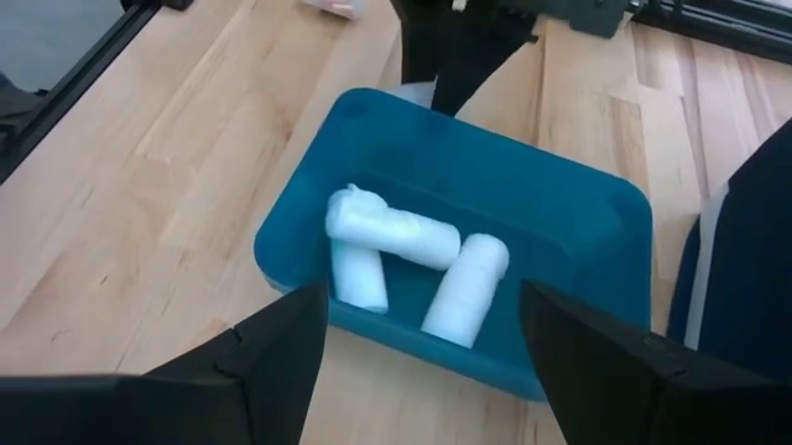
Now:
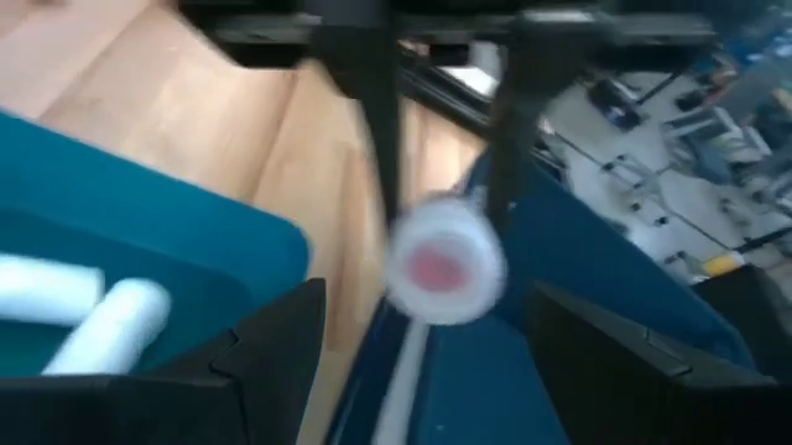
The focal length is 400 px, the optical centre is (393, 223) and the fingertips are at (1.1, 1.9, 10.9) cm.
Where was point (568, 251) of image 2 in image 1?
out of view
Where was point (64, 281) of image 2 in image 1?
[440, 232]
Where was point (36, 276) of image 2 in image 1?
[422, 227]
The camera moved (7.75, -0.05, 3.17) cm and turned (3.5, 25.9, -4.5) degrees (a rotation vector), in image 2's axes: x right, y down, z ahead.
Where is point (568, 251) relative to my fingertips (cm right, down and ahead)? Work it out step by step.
Same point in image 1: out of view, so can't triangulate
Estimated depth ≈ 32.4 cm
Right of the camera = (x - centre x) × depth / focal length = (568 - 393) × 32.4 / 400 = 14.2 cm
Down from the camera = (y - centre y) × depth / focal length = (251 - 223) × 32.4 / 400 = 2.3 cm
Offset = (right, down, depth) - fingertips = (14.2, 2.3, 32.4) - (1.1, 1.9, 10.9) = (13.1, 0.4, 21.5) cm
Would closing now pinch that exact spot? no
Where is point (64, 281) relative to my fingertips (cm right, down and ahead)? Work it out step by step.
Same point in image 1: (440, 232)
Lens distortion: small
With the camera's turn undone = (440, 232) rotated by (-3.5, -25.9, 4.5) degrees = (252, 254)
Shift in x = 252 - 64 = 188 px
Pixels from centre = 252 - 393 = -141 px
Depth = (focal length × move right - pixels from centre × move ahead) / shift = (400 × 7.75 - (-141) × 3.17) / 188 = (3100 - (-446.97)) / 188 = 3546.97 / 188 = 18.9 cm
Right of the camera ≈ -15.7 cm
Down from the camera ≈ 2.8 cm
Offset = (right, down, depth) - fingertips = (-15.7, 2.8, 18.9) - (1.1, 1.9, 10.9) = (-16.8, 0.9, 8.0) cm
Would closing now pinch that exact spot? no
